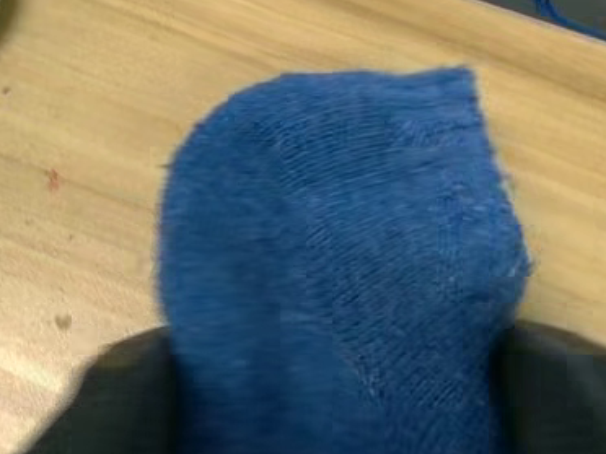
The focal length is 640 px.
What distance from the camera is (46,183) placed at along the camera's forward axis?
5.00 inches

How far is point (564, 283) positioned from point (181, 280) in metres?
0.072

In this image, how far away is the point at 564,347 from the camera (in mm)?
85

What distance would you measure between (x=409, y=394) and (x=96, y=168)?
3.02 inches

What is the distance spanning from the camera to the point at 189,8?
146mm

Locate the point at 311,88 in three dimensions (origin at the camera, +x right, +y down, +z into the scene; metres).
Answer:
(0.002, -0.026, 0.121)

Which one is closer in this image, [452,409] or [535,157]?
[452,409]

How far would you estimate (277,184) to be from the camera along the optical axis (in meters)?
0.110

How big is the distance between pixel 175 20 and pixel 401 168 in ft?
0.218

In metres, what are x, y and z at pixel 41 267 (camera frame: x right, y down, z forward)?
(-0.050, 0.008, 0.120)

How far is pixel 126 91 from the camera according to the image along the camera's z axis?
13.7 cm

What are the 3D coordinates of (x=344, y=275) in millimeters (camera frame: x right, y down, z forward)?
(7, 8, 101)

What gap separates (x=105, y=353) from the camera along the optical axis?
87mm

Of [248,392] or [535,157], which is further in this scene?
[535,157]

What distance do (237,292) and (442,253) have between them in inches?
1.32

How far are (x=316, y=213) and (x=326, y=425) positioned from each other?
35 millimetres

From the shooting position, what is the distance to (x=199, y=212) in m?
0.108

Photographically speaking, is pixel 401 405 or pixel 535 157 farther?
pixel 535 157

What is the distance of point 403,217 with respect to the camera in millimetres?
107

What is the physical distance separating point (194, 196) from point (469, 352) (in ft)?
0.171

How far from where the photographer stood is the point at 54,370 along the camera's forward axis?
111mm
